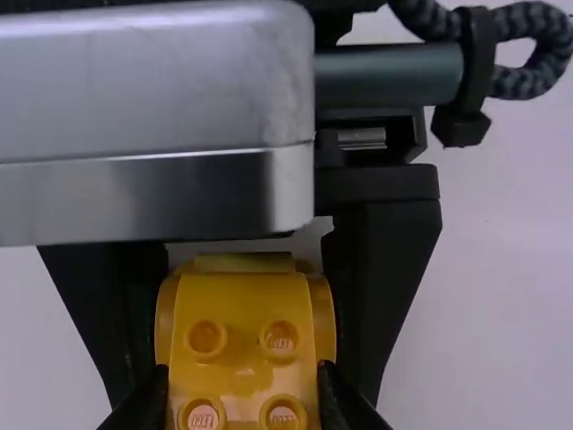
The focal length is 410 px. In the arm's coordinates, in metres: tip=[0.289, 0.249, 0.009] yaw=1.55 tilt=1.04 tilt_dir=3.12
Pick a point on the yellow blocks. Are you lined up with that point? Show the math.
Yellow blocks: pixel (245, 384)
Spot straight below the gripper: (242, 387)
Gap right in the picture ≈ 0.001 m
Gap up in the picture ≈ -0.002 m
Picture right, in the arm's axes = (cos(yaw), sin(yaw)) = (cos(1.55), sin(1.55)) = (0.021, 1.000)
Picture up, in the arm's axes = (-sin(yaw), cos(yaw)) = (-1.000, 0.021)
Move = gap right × picture right + gap up × picture up = 0.001 × (0.021, 1.000) + (-0.002) × (-1.000, 0.021) = (0.002, 0.001) m
Target = tip + move = (0.289, 0.249) + (0.002, 0.001) = (0.291, 0.250) m
Length of the move = √(0.002² + 0.001²) = 0.002 m
Lined up (within 0.02 m)? 0.002 < 0.02, so yes
